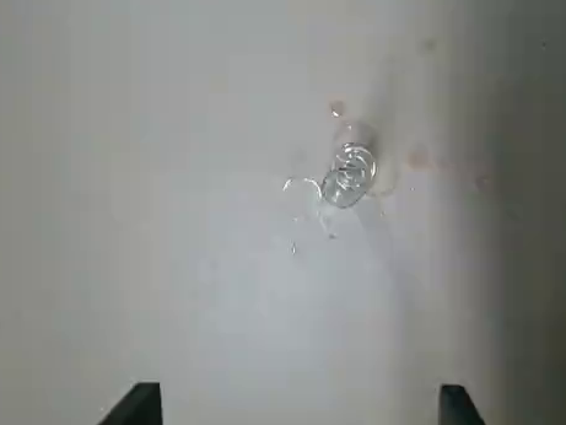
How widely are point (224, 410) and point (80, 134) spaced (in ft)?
1.38

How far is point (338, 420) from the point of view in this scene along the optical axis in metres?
0.64

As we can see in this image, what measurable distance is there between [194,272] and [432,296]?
1.027ft

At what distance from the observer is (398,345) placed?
607mm

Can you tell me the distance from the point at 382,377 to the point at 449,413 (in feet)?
1.75

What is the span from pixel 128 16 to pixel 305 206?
1.028 feet

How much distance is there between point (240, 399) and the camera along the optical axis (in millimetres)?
662

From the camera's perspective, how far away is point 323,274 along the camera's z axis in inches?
24.04

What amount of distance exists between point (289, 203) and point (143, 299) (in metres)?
0.24

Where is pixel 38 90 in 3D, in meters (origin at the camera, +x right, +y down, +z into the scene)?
(-0.307, -0.154, 0.640)

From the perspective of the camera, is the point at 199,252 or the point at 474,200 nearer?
the point at 474,200

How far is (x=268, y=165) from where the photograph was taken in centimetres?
60.2

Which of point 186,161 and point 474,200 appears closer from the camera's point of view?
point 474,200

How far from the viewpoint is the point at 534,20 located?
520 millimetres

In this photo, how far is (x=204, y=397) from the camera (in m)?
0.67

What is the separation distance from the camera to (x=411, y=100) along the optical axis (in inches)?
21.96

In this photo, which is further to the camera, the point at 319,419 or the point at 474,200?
the point at 319,419

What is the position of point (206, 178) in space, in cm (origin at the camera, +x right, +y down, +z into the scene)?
(-9.5, -4.2, 61.9)

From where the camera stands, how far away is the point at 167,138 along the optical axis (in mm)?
620

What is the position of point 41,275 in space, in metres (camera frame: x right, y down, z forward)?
(-0.332, 0.088, 0.684)

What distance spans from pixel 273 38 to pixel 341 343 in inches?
15.41
